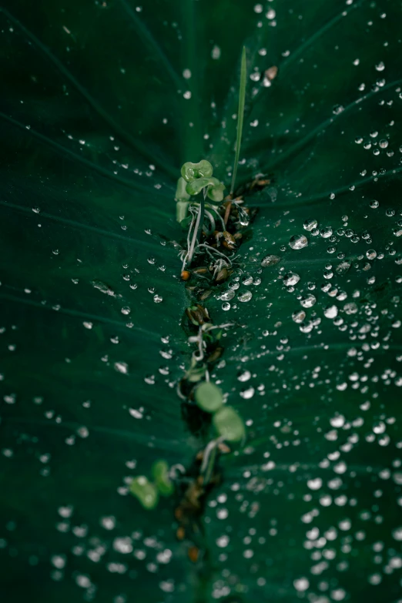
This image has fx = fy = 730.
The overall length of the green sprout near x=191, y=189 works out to 1.2 inches.
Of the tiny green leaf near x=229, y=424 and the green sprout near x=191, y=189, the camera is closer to the tiny green leaf.
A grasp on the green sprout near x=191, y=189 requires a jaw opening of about 0.5 inches.
